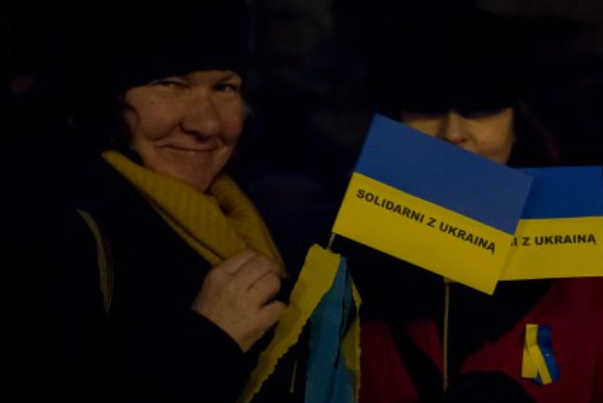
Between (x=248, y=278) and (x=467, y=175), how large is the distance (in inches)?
15.8

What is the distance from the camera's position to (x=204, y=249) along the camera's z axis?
1644mm

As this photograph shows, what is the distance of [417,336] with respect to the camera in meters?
1.75

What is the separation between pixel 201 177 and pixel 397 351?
49 cm

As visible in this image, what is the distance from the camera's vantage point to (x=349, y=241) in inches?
72.3

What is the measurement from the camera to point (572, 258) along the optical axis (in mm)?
1584

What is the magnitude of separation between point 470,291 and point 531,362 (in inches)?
6.9

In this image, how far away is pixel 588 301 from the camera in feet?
5.80

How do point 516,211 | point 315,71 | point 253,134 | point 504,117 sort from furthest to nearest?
point 315,71 → point 253,134 → point 504,117 → point 516,211

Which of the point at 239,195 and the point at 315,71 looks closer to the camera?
the point at 239,195

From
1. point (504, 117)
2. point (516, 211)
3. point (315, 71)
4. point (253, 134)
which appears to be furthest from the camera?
point (315, 71)

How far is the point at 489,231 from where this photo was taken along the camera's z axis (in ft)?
5.03

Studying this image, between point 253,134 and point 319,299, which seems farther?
point 253,134

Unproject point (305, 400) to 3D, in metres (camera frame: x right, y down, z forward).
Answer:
(0.01, 0.34, 1.61)

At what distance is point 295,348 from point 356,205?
0.30m

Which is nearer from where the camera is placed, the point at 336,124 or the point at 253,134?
the point at 253,134

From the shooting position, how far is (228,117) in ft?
5.81

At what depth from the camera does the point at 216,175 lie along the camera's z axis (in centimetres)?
188

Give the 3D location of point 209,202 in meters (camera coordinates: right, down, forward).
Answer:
(-0.17, 0.00, 1.72)

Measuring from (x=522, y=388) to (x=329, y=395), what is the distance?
1.12 ft

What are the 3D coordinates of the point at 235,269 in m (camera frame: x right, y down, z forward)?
(-0.11, 0.11, 1.57)

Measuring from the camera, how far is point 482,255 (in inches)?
60.3

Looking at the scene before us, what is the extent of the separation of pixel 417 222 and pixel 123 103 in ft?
1.87
